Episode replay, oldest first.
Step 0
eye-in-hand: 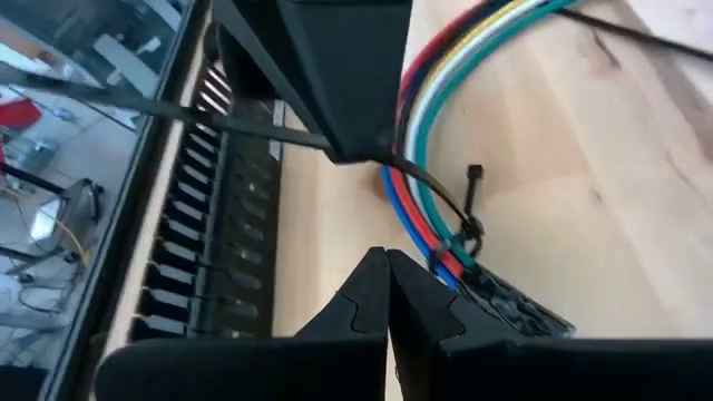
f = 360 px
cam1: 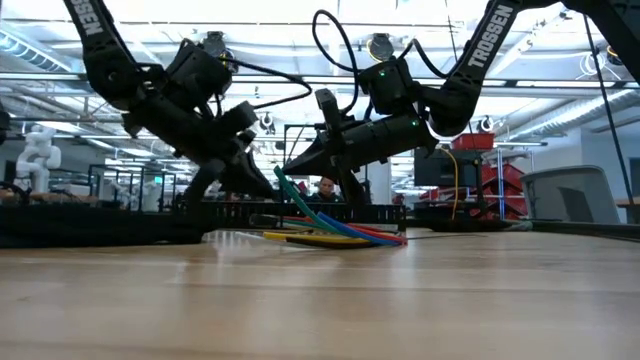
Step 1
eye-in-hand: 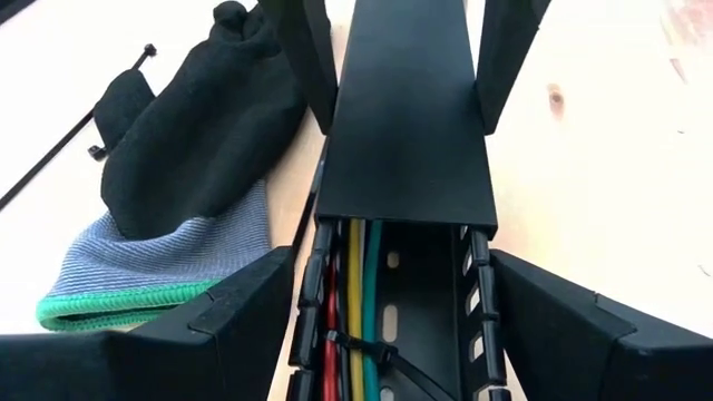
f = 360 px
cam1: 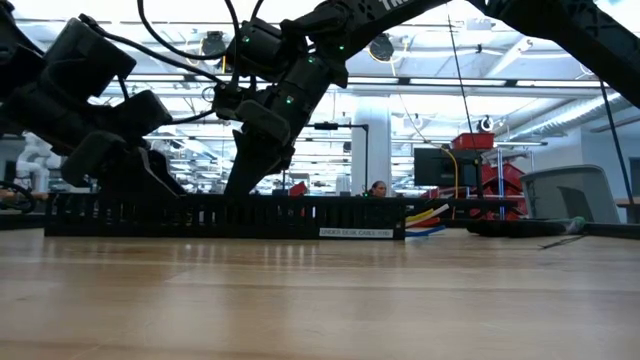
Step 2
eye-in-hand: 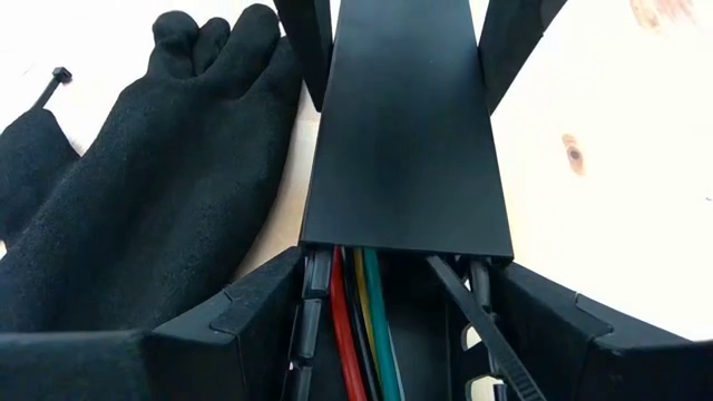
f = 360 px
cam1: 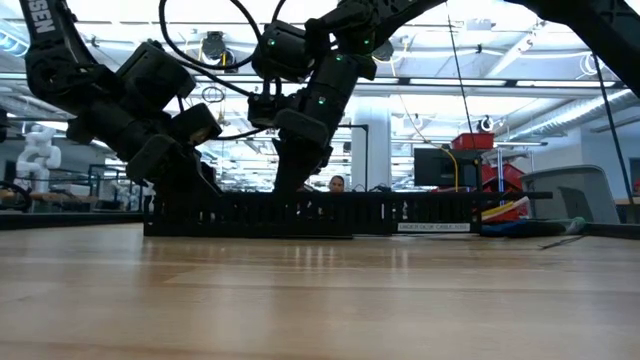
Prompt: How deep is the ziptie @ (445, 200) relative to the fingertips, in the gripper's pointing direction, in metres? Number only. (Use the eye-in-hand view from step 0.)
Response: 0.057

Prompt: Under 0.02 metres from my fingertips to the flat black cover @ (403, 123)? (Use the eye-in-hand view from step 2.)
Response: no

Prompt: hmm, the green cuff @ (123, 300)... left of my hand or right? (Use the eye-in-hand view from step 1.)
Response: left

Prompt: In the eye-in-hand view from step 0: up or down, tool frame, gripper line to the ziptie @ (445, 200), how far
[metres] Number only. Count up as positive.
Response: 0.001

